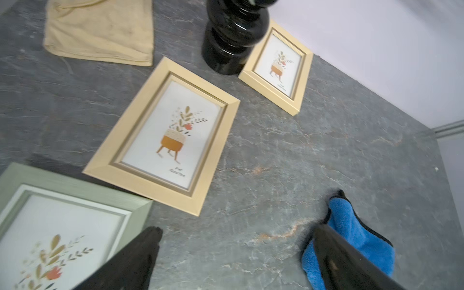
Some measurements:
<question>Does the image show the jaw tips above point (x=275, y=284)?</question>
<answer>Yes.</answer>
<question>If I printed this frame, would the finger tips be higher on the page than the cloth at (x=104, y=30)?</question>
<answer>No.</answer>
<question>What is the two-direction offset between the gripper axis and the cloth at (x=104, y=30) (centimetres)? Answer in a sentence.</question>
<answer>For the TCP to aim directly at the cloth at (x=104, y=30), the required in-plane correction is 19.8 cm left and 12.0 cm up.</answer>
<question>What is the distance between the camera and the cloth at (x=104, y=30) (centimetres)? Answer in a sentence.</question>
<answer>Along the camera's viewing axis, the cloth at (x=104, y=30) is 25.0 cm out.</answer>
